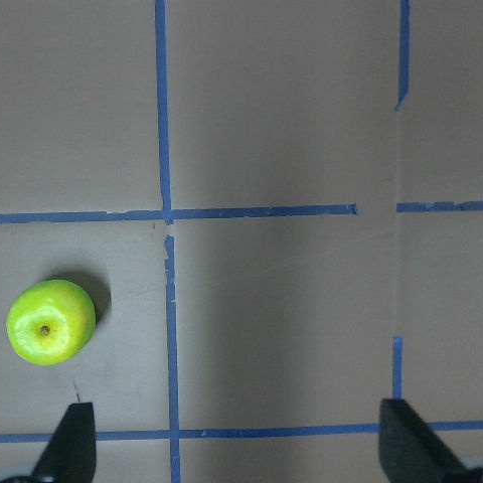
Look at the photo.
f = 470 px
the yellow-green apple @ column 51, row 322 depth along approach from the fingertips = 26.4 cm.
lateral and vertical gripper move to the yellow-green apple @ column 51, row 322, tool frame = Left 14.9 cm / down 4.5 cm.
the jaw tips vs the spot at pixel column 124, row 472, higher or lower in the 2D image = Higher.
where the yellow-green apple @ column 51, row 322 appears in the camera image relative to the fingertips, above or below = Above.
